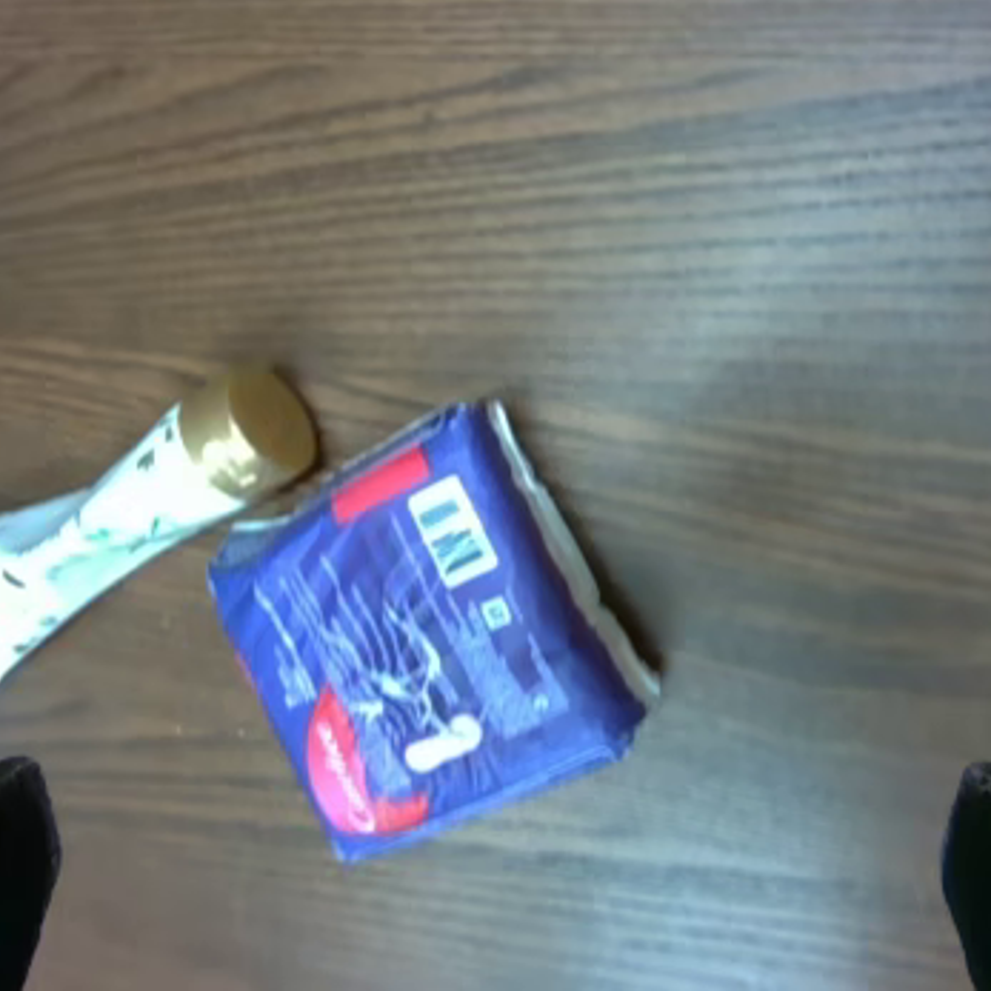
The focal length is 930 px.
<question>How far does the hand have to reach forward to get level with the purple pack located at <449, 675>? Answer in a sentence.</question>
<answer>To be level with the purple pack located at <449, 675>, the gripper must still advance 18.2 centimeters.</answer>
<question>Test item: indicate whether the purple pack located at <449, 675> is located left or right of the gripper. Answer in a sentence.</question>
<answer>Aligning the TCP with the purple pack located at <449, 675> requires a shift to the left.</answer>
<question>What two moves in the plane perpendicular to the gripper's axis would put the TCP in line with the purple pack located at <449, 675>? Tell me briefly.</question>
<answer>You'd move 1.6 centimeters left and 11.9 centimeters down.</answer>
